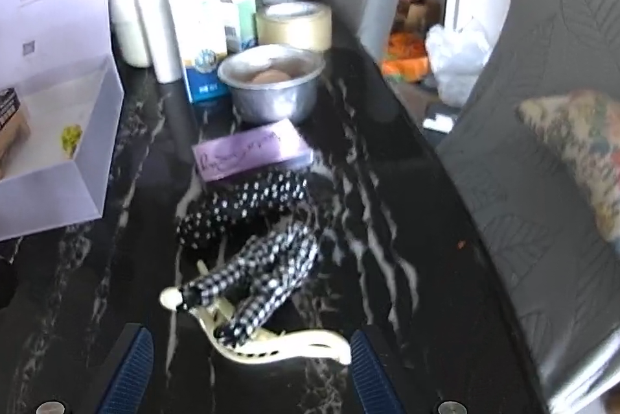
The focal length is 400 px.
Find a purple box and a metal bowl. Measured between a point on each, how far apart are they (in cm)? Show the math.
Purple box: at (276, 143), depth ≈ 32.4 cm
Metal bowl: at (286, 99), depth ≈ 33.0 cm
Difference in the image plane ≈ 4.2 cm
Depth difference = 33.0 - 32.4 = 0.6 cm
Straight-line distance = sqrt(difference in the image plane^2 + depth difference^2) = sqrt(4.2^2 + 0.6^2) = 4.2 cm
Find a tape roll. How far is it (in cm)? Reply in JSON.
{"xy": [293, 23], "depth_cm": 45.6}
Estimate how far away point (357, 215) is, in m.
0.281
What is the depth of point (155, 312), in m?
0.243
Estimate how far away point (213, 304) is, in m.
0.212
